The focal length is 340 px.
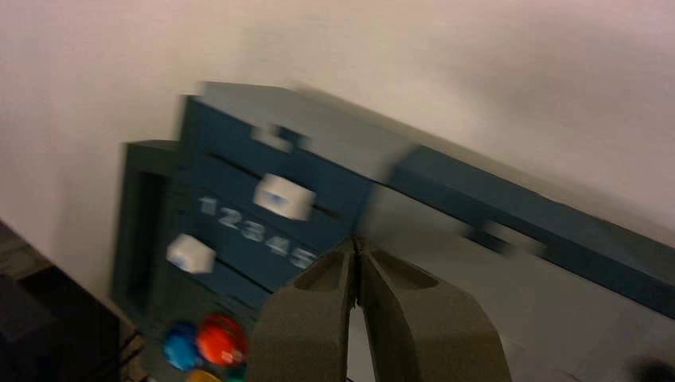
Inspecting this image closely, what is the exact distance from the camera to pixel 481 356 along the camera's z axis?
6.9 centimetres

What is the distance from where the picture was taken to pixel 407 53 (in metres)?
0.203

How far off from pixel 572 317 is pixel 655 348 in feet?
0.079

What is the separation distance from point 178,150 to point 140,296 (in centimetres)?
11.5

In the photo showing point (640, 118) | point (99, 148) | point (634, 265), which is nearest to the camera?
point (634, 265)

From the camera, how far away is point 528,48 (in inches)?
7.03

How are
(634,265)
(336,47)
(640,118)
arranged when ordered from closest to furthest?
1. (634,265)
2. (640,118)
3. (336,47)

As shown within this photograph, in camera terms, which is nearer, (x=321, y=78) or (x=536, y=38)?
(x=536, y=38)

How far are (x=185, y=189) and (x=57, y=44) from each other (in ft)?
0.902

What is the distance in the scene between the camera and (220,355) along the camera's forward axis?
188 millimetres

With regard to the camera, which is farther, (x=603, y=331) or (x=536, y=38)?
(x=536, y=38)

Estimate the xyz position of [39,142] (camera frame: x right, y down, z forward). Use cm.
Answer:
(-32.6, -5.6, 37.3)

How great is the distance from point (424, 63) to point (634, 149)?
11.7 centimetres

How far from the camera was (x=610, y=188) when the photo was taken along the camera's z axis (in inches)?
7.01

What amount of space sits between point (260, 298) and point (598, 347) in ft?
0.477

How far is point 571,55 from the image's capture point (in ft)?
0.564

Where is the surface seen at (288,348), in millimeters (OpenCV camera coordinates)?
(-9, 32, 69)

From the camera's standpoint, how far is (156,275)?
0.207 m

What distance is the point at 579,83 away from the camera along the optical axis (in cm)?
17.4

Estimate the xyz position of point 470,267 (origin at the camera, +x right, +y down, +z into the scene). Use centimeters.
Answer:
(5.4, 2.9, 13.2)

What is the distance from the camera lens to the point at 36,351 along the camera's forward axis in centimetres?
26.6

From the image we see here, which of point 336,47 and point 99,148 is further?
point 99,148

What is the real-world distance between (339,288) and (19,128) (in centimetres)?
47.2
